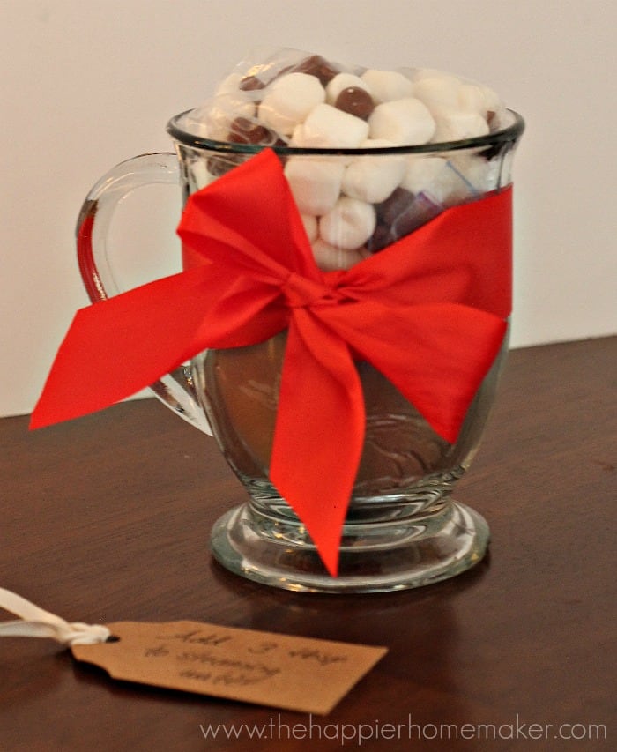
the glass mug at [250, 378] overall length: 13 centimeters
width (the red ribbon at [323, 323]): 11 centimeters
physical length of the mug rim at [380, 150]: 9 centimeters
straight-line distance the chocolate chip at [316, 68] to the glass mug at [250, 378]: 8 centimeters
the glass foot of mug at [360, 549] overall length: 8 centimeters
